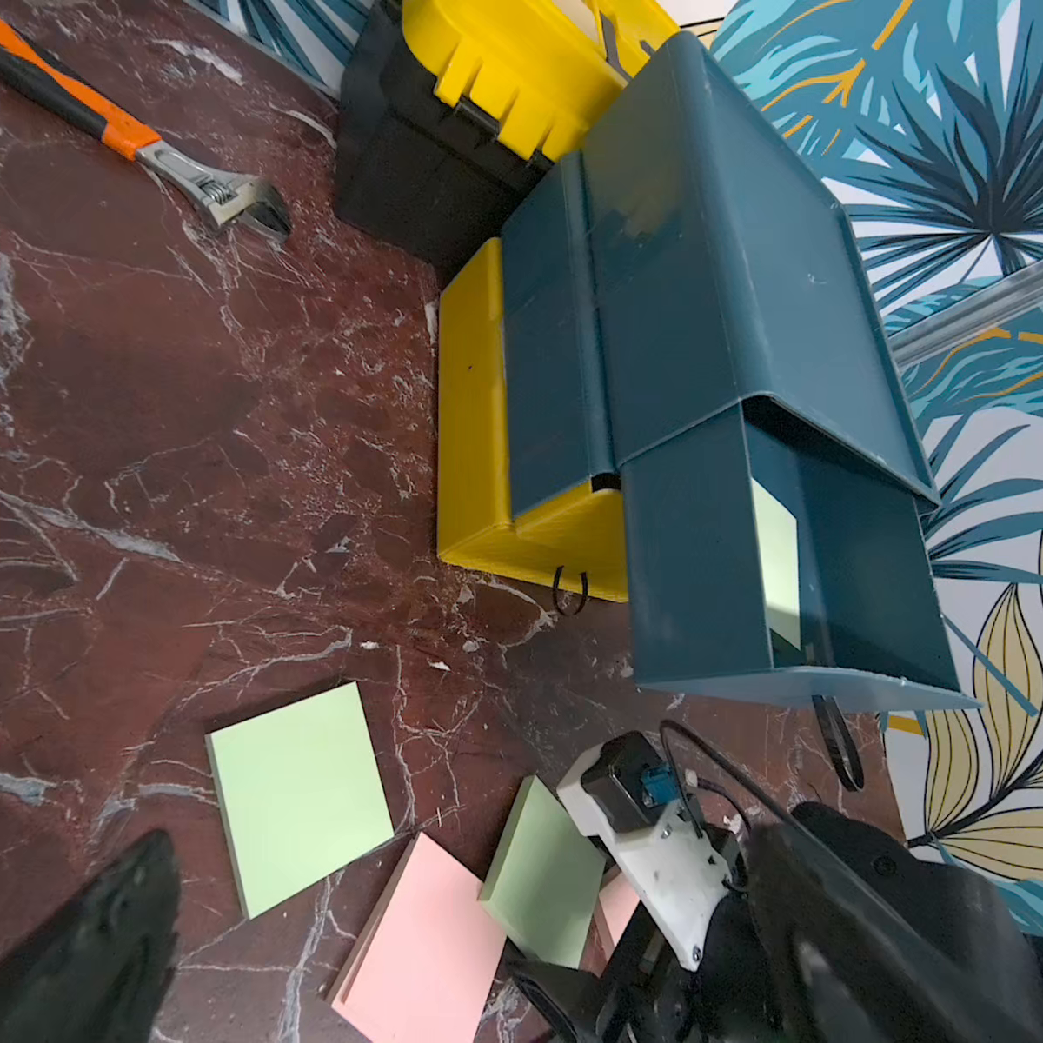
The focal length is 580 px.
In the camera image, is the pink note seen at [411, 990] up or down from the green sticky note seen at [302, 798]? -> down
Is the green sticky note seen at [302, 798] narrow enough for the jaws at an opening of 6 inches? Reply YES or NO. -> YES
